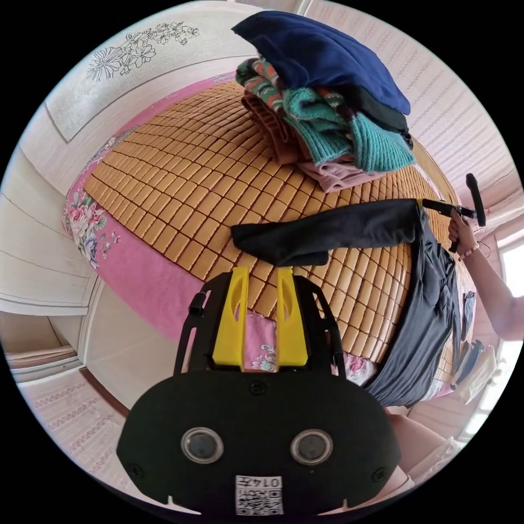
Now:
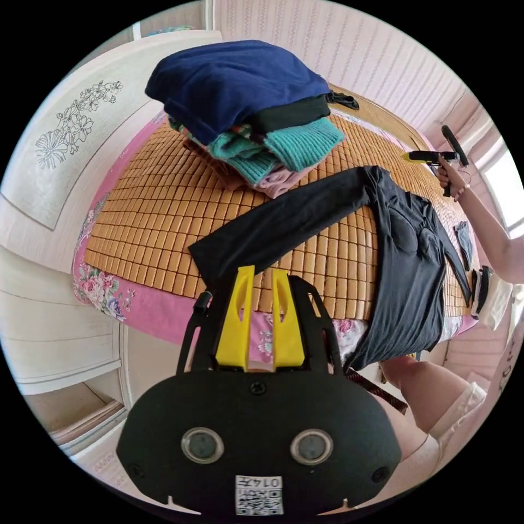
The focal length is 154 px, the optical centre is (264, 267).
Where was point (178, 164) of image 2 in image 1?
[226, 119]
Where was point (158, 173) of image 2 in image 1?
[201, 120]
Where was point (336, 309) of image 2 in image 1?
[355, 343]
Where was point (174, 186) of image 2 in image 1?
[214, 137]
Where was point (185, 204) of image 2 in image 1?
[219, 158]
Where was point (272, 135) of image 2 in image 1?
[361, 117]
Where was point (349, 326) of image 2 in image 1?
[360, 366]
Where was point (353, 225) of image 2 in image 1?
[394, 255]
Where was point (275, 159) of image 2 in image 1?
[350, 146]
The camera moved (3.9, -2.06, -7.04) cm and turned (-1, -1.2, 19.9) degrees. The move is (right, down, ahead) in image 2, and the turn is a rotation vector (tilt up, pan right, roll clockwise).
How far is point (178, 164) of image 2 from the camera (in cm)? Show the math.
Match in image 1: (226, 119)
Lens distortion: too large to triangulate
Depth by eye ~ 32.1 cm
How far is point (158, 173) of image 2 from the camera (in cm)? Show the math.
Match in image 1: (201, 120)
Lens distortion: too large to triangulate
Depth by eye ~ 31.1 cm
